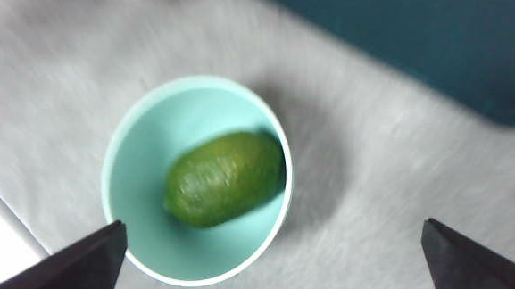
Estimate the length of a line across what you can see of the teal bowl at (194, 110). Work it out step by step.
True size ≈ 12.2 cm
Edge pixels: (197, 77), (197, 285)
Size in pixels = 285 - 77 = 208 px
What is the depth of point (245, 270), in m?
0.273
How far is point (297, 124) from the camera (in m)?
0.282
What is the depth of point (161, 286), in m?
0.289
